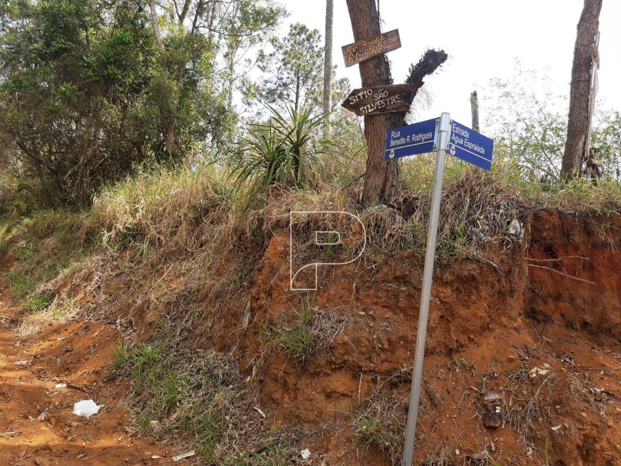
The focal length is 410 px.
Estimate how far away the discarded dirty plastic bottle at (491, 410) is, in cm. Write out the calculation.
Opposite edges: (493, 393), (492, 428)
Physical span ≈ 25.6 cm
Span in the image = √((493 - 492)² + (428 - 393)²) = 35 px
Distance = focal length · physical span / span in the image = 410 · 25.6 / 35 = 299.9 cm
